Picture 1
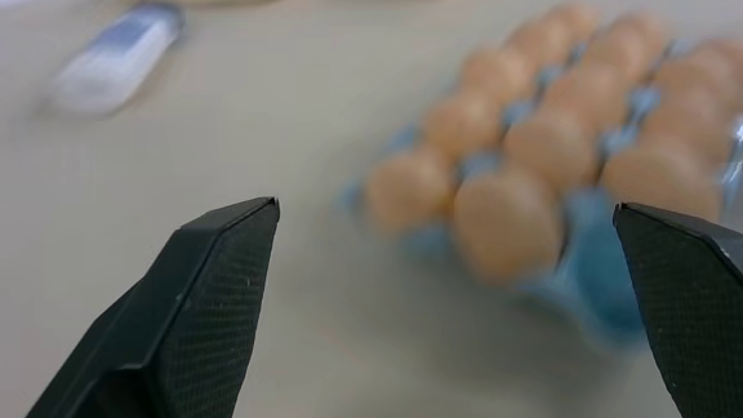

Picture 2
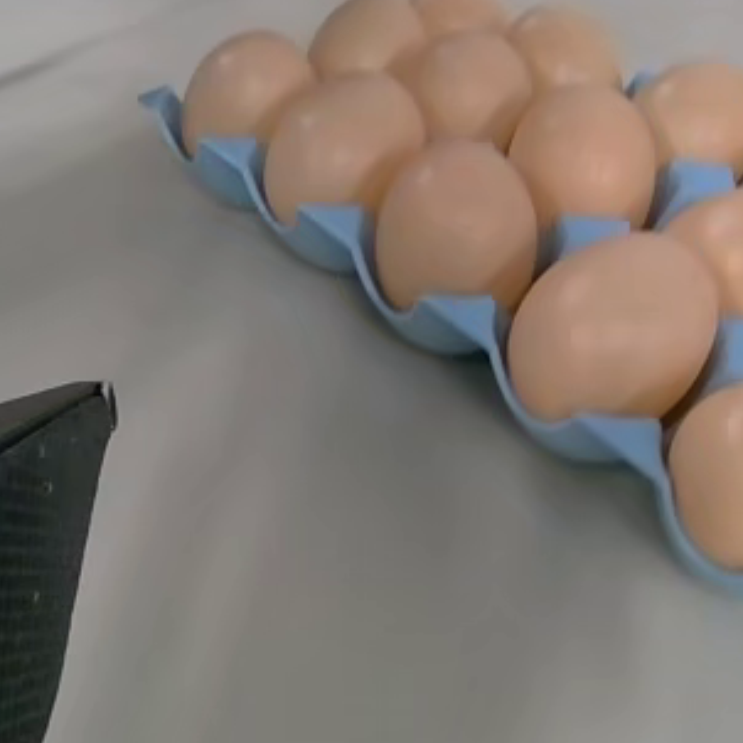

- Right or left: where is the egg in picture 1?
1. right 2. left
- 1
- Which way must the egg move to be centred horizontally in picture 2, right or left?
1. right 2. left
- 2
